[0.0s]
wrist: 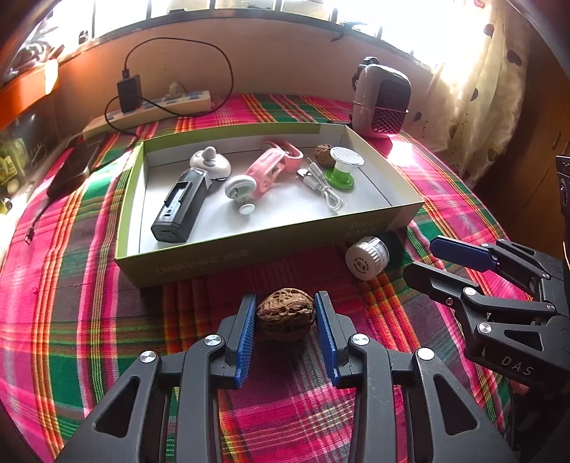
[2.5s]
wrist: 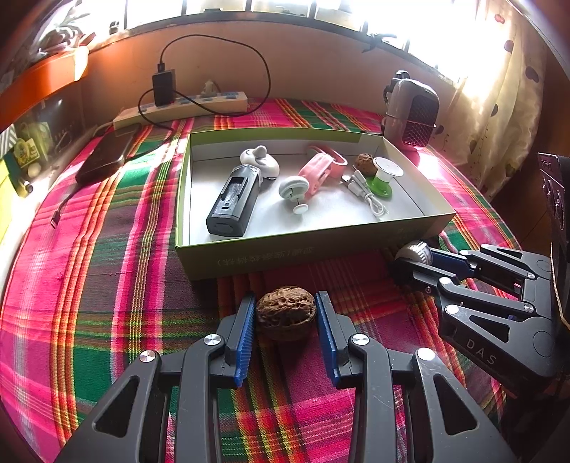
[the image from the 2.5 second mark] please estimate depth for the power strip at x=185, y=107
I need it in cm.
29.7 centimetres

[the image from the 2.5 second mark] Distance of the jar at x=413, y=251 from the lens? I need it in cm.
13.8 centimetres

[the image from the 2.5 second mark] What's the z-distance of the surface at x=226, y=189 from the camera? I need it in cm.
15.7 centimetres

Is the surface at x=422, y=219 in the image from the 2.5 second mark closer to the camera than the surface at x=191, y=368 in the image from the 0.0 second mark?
No

